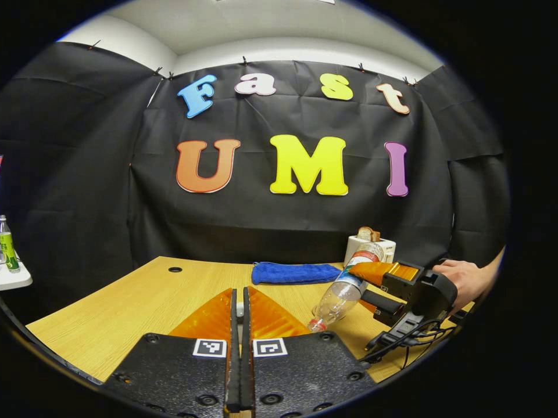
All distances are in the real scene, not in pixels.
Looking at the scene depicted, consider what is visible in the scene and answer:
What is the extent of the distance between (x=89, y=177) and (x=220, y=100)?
0.76 m

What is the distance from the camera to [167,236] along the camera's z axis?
2.299 feet

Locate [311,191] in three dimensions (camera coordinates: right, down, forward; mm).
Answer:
(134, -80, 740)

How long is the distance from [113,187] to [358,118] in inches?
48.46

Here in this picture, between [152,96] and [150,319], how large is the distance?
127.0 cm

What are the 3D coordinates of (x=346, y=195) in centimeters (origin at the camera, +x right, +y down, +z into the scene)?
(28.4, -6.4, 74.3)

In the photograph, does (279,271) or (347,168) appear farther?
(347,168)

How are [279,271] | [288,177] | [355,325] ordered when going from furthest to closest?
[288,177], [279,271], [355,325]

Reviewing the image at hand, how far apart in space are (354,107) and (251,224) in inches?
33.52

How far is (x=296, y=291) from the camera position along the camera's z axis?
0.50 metres

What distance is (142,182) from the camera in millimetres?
683

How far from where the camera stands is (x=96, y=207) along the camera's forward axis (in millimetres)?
475

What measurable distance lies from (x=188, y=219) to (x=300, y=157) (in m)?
0.55

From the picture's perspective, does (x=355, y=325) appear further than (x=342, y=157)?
No

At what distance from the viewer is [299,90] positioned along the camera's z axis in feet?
2.58

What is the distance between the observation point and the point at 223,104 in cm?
77.8

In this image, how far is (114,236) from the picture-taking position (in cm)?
56.7

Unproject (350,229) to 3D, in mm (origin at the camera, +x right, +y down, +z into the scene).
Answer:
(301, 91, 734)

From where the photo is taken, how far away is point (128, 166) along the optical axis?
65.6 cm

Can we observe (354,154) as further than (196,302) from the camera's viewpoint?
Yes

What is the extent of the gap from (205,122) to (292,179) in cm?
53.1

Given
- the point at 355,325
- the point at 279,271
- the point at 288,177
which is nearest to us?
the point at 355,325

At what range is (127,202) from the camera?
654mm
